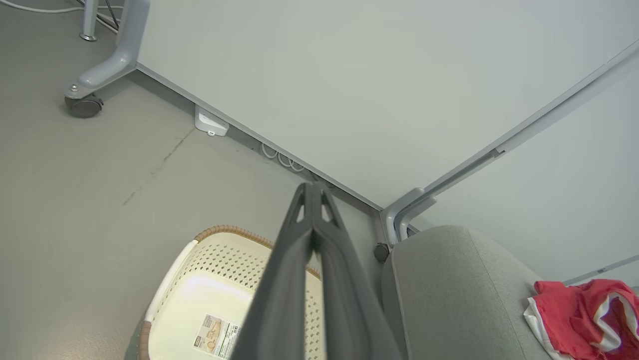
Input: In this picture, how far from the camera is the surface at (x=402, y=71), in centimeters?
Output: 60.2cm
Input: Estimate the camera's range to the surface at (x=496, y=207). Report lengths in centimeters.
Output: 90.8cm
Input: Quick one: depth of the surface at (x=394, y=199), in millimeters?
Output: 909mm
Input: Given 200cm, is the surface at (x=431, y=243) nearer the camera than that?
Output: yes
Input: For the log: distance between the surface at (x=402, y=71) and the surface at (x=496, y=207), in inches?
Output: 26.7in
